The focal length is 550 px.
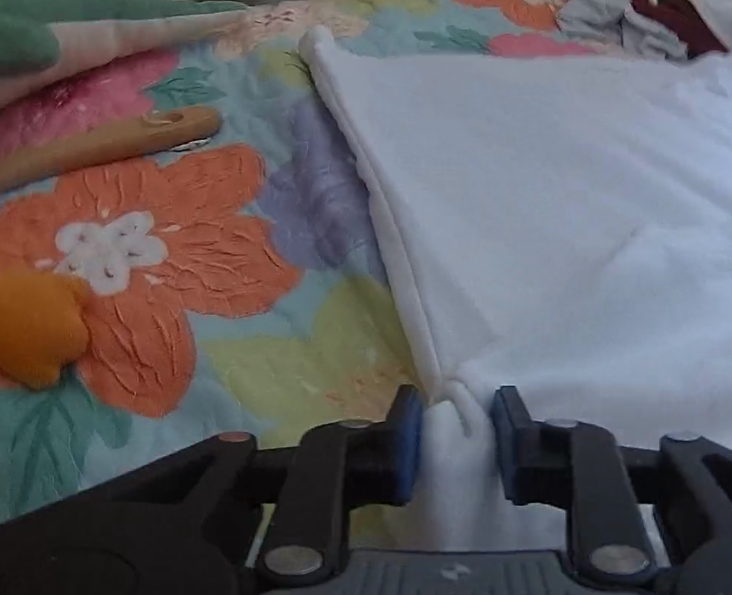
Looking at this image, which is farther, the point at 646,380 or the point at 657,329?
the point at 657,329

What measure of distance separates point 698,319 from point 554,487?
132mm

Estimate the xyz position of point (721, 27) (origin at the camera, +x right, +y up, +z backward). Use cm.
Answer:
(32.7, 25.5, -39.8)

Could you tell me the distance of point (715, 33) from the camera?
0.41m

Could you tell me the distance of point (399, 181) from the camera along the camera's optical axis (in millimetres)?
247

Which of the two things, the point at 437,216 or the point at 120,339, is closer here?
the point at 120,339

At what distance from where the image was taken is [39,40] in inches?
10.17

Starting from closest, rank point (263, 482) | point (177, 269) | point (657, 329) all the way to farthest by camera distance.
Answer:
point (263, 482) < point (657, 329) < point (177, 269)

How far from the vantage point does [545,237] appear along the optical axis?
24.5 centimetres

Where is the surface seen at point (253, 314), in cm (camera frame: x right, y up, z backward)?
(-4.5, -0.7, -21.8)

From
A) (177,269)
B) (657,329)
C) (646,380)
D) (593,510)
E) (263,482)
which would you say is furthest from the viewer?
(177,269)

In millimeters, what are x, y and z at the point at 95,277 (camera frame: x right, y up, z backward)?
(-118, 7, -221)

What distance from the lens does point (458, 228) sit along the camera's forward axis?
0.24m

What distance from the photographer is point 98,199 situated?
0.851 feet

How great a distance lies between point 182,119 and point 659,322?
0.890 ft

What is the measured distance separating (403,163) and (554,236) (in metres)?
0.08

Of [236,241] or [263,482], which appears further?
[236,241]

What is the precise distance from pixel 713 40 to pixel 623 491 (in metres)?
0.52

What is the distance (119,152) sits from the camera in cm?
28.3

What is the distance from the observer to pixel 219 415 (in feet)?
0.60

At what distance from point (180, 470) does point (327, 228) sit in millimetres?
167

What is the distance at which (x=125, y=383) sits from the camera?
0.627ft

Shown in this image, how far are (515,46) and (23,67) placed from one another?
37.3cm
